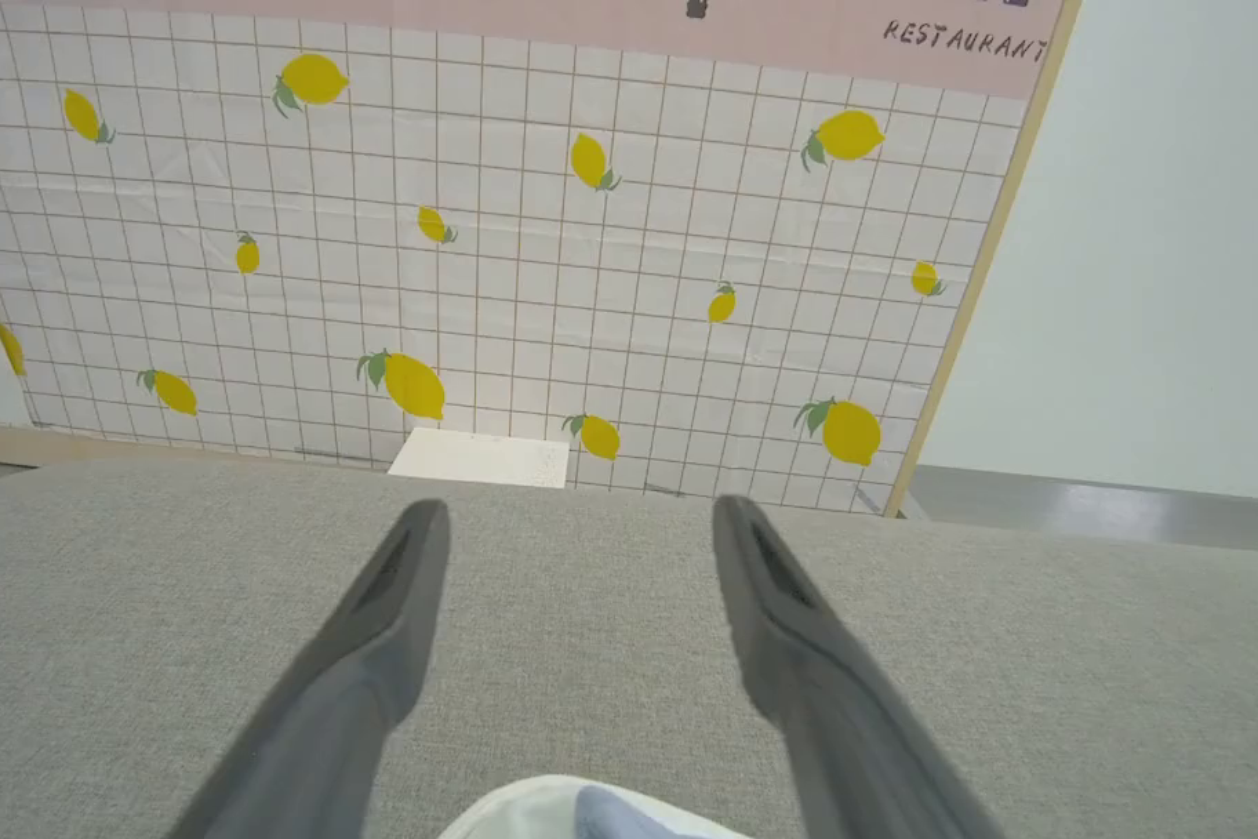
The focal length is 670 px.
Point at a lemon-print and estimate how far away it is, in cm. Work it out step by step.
Pixel: (849, 135)
Edges: (806, 144), (879, 128)
Size in the image = sqrt((879 - 806)**2 + (144 - 128)**2) = 75 px
Physical size ~ 8.0 cm
Depth = focal length * physical size / size in the image = 670 * 8.0 / 75 = 71.5 cm
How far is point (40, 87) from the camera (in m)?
0.762
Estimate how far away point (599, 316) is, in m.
0.857
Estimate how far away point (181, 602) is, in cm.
30.1
